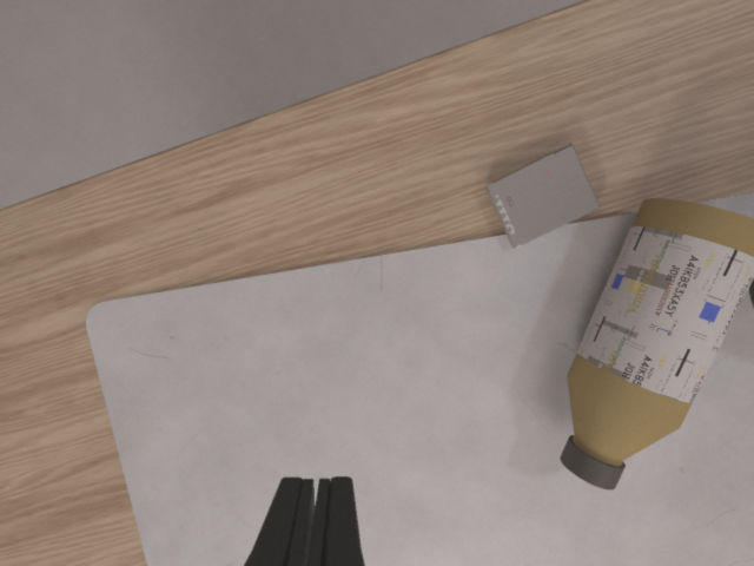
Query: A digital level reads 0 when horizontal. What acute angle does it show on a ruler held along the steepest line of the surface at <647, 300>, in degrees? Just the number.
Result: 45
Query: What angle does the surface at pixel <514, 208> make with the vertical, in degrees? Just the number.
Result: 90
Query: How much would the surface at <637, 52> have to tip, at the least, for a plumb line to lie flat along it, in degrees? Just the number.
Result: 90
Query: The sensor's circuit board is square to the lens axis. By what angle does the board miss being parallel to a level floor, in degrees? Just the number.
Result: 9
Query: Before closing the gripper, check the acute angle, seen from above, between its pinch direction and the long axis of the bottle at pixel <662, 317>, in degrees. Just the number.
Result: 71
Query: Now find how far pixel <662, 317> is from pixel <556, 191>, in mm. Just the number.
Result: 85
